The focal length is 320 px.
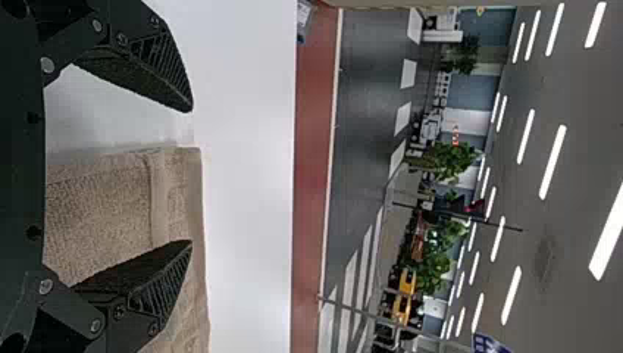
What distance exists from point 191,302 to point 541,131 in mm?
7701

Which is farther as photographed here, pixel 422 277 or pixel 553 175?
pixel 422 277

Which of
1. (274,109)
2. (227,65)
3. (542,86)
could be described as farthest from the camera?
(542,86)

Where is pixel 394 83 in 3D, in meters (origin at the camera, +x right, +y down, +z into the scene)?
(1.448, -1.609, 5.555)

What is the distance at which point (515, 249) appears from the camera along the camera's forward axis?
6.576 meters

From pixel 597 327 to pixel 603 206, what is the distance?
1.278 m

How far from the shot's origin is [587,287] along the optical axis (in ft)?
11.433

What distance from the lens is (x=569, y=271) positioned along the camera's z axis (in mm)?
3989

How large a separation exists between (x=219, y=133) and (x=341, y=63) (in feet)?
9.603

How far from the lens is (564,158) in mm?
4849

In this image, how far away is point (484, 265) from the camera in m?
9.289

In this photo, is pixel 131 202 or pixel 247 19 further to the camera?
pixel 247 19

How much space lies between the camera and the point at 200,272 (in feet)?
0.915

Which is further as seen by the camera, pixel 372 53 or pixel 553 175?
pixel 553 175

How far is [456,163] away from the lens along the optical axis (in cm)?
869.2

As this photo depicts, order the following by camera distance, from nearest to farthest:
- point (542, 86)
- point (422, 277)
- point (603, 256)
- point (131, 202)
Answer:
point (131, 202), point (603, 256), point (542, 86), point (422, 277)

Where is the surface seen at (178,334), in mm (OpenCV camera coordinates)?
(-114, 136, 269)

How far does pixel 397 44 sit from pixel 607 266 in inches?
156.44

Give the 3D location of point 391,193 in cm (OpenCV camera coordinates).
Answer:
(173.2, 39.7, 690.9)

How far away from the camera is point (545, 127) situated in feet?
19.930

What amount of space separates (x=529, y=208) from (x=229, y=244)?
23.875 feet

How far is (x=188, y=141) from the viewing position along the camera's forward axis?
258mm

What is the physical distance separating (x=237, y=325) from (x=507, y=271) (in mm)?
8000
